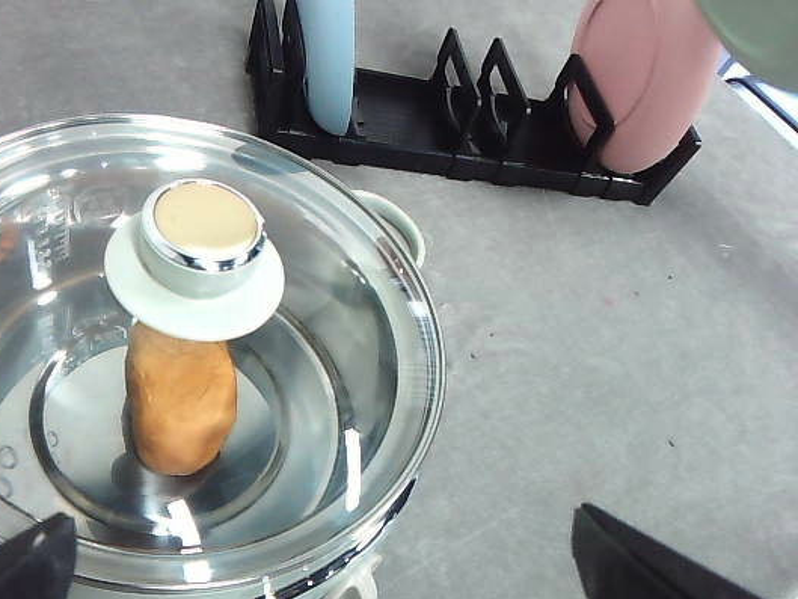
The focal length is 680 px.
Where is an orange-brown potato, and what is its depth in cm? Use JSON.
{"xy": [181, 399], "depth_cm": 31.9}
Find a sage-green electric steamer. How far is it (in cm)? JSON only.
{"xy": [136, 393], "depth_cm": 32.8}
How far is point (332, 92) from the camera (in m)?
0.52
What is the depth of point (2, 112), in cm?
52.9
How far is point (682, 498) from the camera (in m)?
0.50
